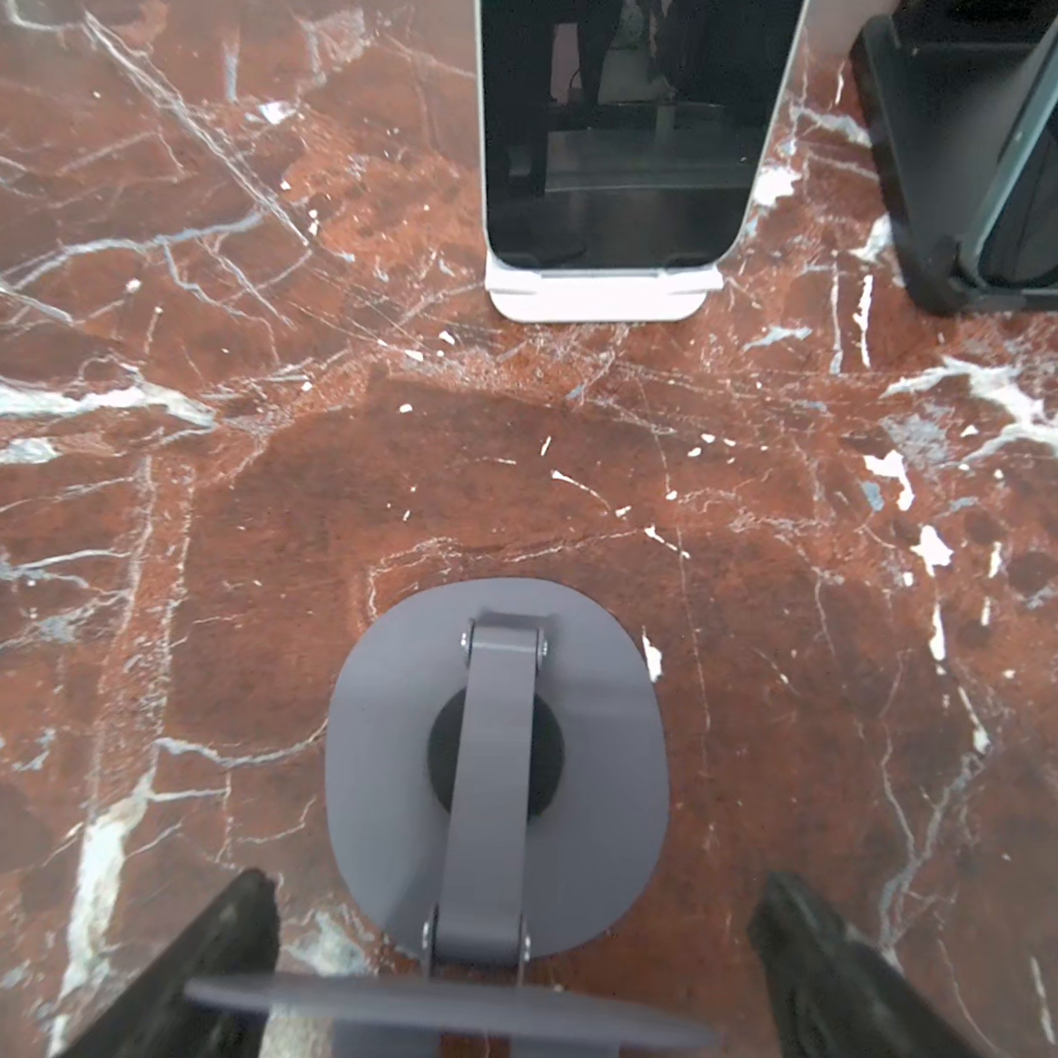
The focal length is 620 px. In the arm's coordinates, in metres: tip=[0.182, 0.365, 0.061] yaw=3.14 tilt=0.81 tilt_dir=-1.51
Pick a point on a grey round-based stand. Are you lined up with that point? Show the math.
Grey round-based stand: pixel (495, 765)
Going straight down, the gripper lands at: (511, 878)
Gap right in the picture ≈ -0.003 m
Gap up in the picture ≈ 0.019 m
Picture right, in the arm's axes = (cos(yaw), sin(yaw)) = (cos(3.14), sin(3.14)) = (-1.000, 0.002)
Picture up, in the arm's axes = (-sin(yaw), cos(yaw)) = (-0.002, -1.000)
Move = gap right * picture right + gap up * picture up = -0.003 * (-1.000, 0.002) + 0.019 * (-0.002, -1.000) = (0.003, -0.019) m
Target = tip + move = (0.182, 0.365) + (0.003, -0.019) = (0.185, 0.346) m
Length of the move = sqrt(0.003^2 + (-0.019)^2) = 0.019 m
Lined up (within 0.02 m)? 0.019 < 0.02, so yes
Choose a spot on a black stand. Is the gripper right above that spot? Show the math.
Black stand: pixel (915, 160)
Going straight down, the gripper lands at: (511, 878)
Gap right in the picture ≈ 0.134 m
Gap up in the picture ≈ 0.195 m
Picture right, in the arm's axes = (cos(yaw), sin(yaw)) = (cos(3.14), sin(3.14)) = (-1.000, 0.002)
Picture up, in the arm's axes = (-sin(yaw), cos(yaw)) = (-0.002, -1.000)
Move = gap right * picture right + gap up * picture up = 0.134 * (-1.000, 0.002) + 0.195 * (-0.002, -1.000) = (-0.134, -0.195) m
Target = tip + move = (0.182, 0.365) + (-0.134, -0.195) = (0.048, 0.170) m
Length of the move = sqrt((-0.134)^2 + (-0.195)^2) = 0.237 m
Lined up (within 0.02 m)? 0.237 >= 0.02, so no
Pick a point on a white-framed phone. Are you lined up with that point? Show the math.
White-framed phone: pixel (623, 132)
Going straight down, the gripper lands at: (511, 878)
Gap right in the picture ≈ 0.030 m
Gap up in the picture ≈ 0.154 m
Picture right, in the arm's axes = (cos(yaw), sin(yaw)) = (cos(3.14), sin(3.14)) = (-1.000, 0.002)
Picture up, in the arm's axes = (-sin(yaw), cos(yaw)) = (-0.002, -1.000)
Move = gap right * picture right + gap up * picture up = 0.030 * (-1.000, 0.002) + 0.154 * (-0.002, -1.000) = (-0.030, -0.154) m
Target = tip + move = (0.182, 0.365) + (-0.030, -0.154) = (0.152, 0.211) m
Length of the move = sqrt((-0.030)^2 + (-0.154)^2) = 0.157 m
Lined up (within 0.02 m)? 0.157 >= 0.02, so no
